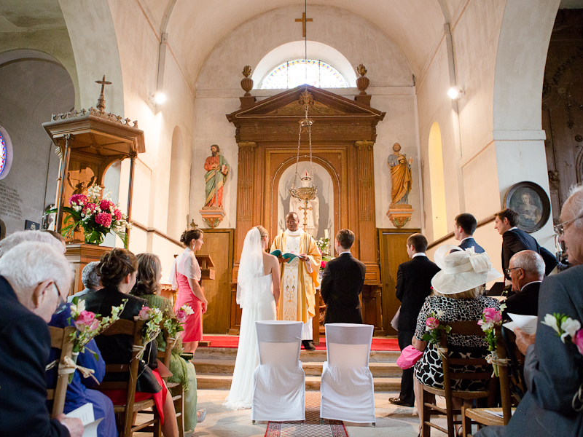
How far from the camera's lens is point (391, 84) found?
10.6 m

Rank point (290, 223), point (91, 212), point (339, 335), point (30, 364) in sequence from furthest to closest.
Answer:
point (290, 223) → point (91, 212) → point (339, 335) → point (30, 364)

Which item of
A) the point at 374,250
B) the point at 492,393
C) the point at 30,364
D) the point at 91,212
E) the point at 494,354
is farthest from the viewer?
the point at 374,250

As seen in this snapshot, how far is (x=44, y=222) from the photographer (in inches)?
233

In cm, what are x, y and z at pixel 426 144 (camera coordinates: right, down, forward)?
(275, -151, 957)

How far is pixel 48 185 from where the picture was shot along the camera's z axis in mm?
12037

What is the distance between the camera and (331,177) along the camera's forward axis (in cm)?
1025

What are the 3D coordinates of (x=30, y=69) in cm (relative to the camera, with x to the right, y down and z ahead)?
(-588, -336, 1035)

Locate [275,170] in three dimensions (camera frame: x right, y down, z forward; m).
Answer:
(-0.35, -1.06, 10.22)

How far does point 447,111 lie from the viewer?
8256 mm

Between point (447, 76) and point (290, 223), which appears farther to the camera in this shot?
point (447, 76)

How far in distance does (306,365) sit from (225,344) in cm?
170

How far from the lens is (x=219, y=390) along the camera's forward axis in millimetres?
5619

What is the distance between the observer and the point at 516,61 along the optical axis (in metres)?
6.44

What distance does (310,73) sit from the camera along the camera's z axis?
37.0 feet

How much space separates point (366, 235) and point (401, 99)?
3251 millimetres

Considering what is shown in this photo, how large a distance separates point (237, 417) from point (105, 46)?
5256mm

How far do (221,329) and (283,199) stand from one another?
10.6 feet

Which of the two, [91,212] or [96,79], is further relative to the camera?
[96,79]

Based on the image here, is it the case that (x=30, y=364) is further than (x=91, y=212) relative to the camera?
No

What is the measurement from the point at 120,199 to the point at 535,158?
5713 millimetres

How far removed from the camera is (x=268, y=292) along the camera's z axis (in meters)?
5.11

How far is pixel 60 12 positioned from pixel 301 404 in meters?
8.24
